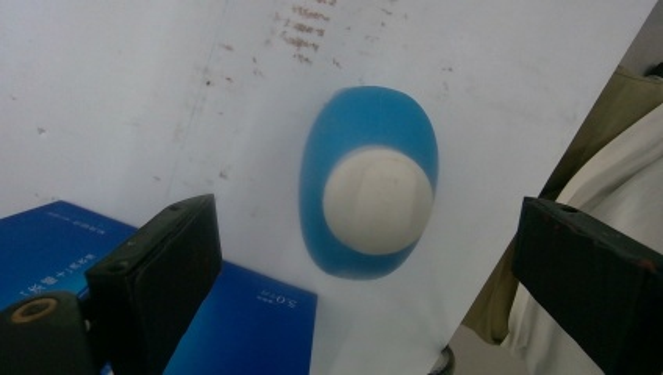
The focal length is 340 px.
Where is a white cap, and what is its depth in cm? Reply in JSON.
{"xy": [376, 202], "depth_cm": 9.2}
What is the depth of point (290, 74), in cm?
27.0
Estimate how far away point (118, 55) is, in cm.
26.7
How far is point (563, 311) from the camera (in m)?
0.079
